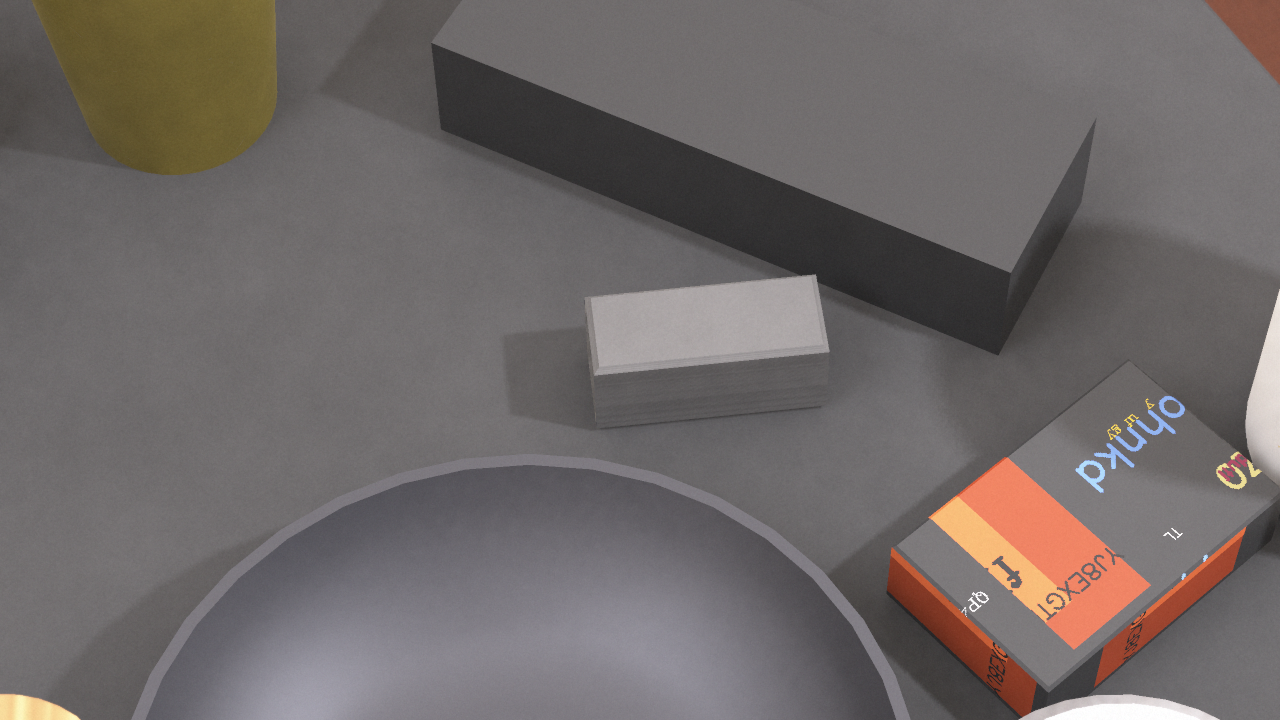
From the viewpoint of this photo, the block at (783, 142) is 72.6 cm away.
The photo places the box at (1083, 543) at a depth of 67.5 cm.
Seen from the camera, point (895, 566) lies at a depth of 68.1 cm.
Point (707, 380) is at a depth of 70.8 cm.
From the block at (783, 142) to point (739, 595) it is 12.1 cm.
